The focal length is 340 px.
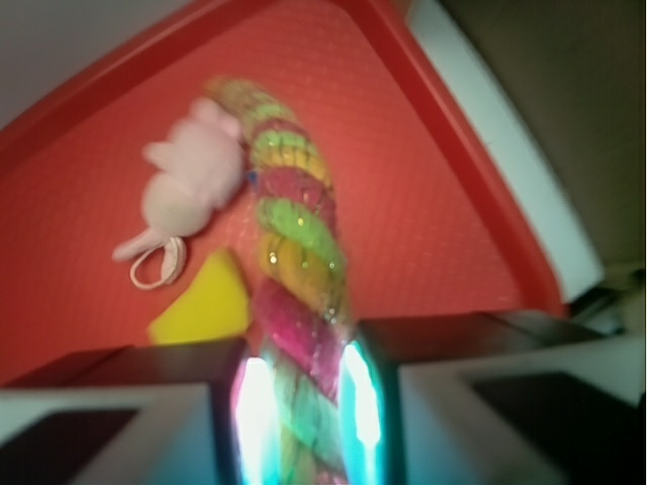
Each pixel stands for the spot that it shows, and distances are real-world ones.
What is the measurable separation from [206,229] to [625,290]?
0.909 feet

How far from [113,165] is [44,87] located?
0.217 feet

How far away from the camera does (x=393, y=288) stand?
0.20m

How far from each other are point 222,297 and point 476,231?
0.519 feet

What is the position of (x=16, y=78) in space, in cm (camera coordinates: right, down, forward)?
(-17.1, -10.0, 17.5)

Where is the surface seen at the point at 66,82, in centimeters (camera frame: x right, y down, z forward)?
(-15.2, -10.4, 19.5)

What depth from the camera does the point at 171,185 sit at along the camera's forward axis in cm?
17.7

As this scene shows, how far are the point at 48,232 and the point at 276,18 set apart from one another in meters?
0.20

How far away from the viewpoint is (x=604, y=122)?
166mm

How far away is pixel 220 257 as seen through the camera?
0.18 m

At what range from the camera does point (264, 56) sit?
204 millimetres

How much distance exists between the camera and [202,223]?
187mm

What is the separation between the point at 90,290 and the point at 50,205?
6.0cm

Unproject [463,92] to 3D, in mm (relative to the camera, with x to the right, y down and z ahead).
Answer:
(101, -100, 208)

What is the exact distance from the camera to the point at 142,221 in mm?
201

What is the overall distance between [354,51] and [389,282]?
147 millimetres

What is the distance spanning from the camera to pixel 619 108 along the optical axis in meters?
0.15

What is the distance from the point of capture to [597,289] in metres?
0.21
